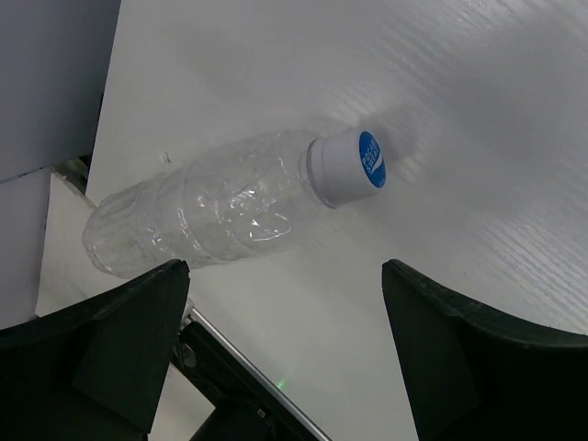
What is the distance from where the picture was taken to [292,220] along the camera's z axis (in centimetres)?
22.5

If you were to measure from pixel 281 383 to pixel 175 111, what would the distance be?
225 millimetres

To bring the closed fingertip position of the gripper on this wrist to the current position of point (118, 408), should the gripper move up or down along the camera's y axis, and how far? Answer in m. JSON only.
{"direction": "down", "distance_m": 0.033}

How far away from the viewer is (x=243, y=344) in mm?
300

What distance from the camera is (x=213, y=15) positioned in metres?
0.20

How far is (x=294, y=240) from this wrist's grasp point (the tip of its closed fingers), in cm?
8.2

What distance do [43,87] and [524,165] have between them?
1.014ft

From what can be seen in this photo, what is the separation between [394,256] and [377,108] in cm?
8.1

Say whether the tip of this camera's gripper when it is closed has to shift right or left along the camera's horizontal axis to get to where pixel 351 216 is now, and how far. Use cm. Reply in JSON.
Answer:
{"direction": "right", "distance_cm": 3.7}

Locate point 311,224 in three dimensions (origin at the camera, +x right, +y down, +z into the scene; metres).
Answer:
(0.009, -0.001, 0.220)

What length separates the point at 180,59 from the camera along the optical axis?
21.8cm

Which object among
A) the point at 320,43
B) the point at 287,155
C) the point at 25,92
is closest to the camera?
the point at 320,43

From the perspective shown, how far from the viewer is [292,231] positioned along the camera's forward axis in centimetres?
22.9

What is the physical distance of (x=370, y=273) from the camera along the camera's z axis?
21.3 centimetres

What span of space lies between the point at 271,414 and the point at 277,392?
0.02 meters

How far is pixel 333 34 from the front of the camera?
6.70 inches

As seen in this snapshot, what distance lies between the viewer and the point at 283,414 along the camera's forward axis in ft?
1.02

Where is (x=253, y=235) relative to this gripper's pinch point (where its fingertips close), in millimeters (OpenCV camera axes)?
(-24, -10, 97)

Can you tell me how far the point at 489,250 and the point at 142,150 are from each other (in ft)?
0.78

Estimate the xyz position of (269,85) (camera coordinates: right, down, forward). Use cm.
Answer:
(-1.5, -7.7, 19.7)

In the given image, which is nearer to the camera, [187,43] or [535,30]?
[535,30]

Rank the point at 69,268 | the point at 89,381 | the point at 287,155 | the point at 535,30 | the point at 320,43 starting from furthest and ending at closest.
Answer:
the point at 69,268
the point at 287,155
the point at 320,43
the point at 535,30
the point at 89,381

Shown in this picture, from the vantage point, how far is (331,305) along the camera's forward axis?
238 millimetres

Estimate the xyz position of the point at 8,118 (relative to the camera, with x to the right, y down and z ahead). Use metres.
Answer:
(-0.207, -0.077, 0.255)

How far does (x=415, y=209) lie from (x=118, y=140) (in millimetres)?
226

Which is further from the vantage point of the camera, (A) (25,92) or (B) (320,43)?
(A) (25,92)

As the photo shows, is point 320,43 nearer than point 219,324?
Yes
